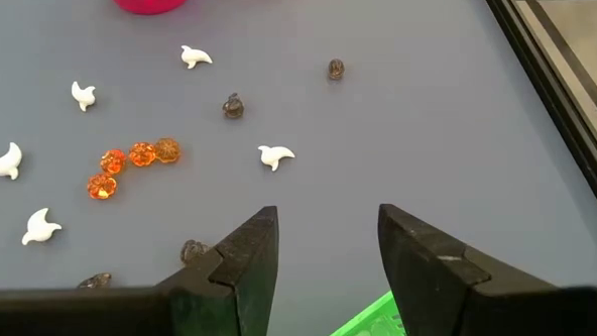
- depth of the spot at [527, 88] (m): 0.376
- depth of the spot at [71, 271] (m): 0.258
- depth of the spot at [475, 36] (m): 0.410
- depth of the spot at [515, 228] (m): 0.297
